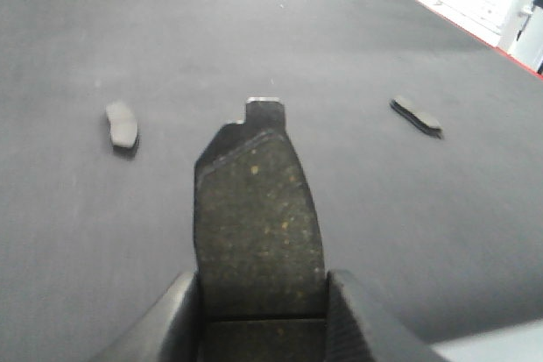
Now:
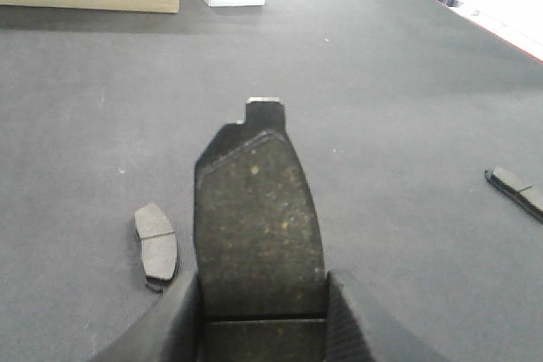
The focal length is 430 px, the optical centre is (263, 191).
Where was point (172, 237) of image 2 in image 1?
[135, 120]
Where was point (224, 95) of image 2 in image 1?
[186, 39]
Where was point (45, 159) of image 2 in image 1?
[36, 74]
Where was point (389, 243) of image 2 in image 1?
[302, 139]
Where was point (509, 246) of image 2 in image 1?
[395, 146]
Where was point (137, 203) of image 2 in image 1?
[108, 102]
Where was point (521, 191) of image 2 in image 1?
[414, 112]
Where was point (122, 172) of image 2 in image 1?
[97, 85]
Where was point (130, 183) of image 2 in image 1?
[103, 92]
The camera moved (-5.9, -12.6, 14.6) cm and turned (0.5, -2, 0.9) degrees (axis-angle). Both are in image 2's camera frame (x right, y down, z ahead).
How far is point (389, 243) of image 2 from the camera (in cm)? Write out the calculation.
Same point in image 1: (302, 139)
Lens distortion: small
With the camera's turn undone = (302, 139) rotated by (-0.5, 2, -0.9) degrees = (316, 142)
Parallax in y = 142 − 243 = -101 px
Pixels from centre = 142 − 191 = -49 px
Depth = (focal length × move down − pixels from centre × move ahead) ÷ parallax = (430 × (-12.6) − (-49) × 14.6) ÷ (-101) = (-5418 − (-715.4)) ÷ (-101) = -4702.6 ÷ (-101) = 46.6 cm
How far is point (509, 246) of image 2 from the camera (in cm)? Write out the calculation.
Same point in image 1: (395, 146)
Lens distortion: small
With the camera's turn undone = (395, 146) rotated by (-0.5, 2, -0.9) degrees = (411, 147)
Parallax in y = 147 − 246 = -99 px
Pixels from centre = 147 − 191 = -44 px
Depth = (focal length × move down − pixels from centre × move ahead) ÷ parallax = (430 × (-12.6) − (-44) × 14.6) ÷ (-99) = (-5418 − (-642.4)) ÷ (-99) = -4775.6 ÷ (-99) = 48.2 cm
